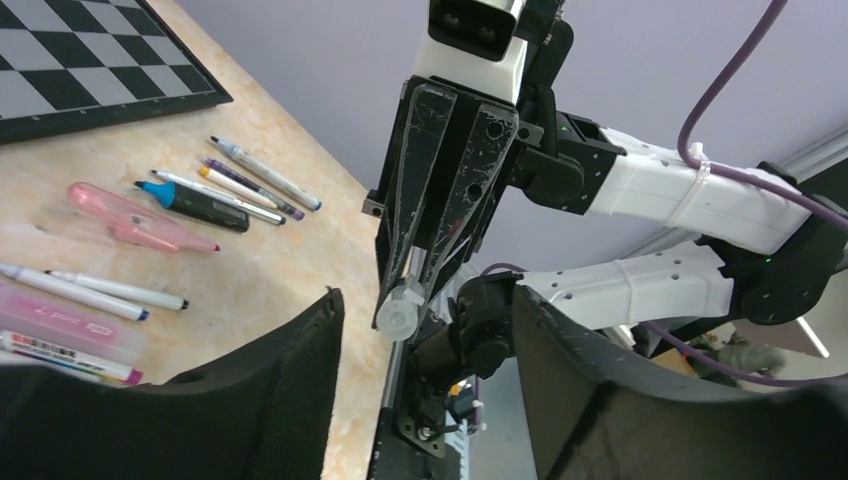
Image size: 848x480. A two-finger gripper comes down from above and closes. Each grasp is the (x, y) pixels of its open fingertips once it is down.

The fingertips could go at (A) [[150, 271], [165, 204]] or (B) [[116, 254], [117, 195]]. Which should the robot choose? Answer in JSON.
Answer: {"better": "B", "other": "blocked"}

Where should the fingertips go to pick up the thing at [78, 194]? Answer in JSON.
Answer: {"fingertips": [[137, 196], [148, 269]]}

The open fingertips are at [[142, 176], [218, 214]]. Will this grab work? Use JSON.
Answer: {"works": false, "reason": "finger_hits_object"}

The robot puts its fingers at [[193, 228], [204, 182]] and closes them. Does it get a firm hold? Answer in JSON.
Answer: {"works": true}

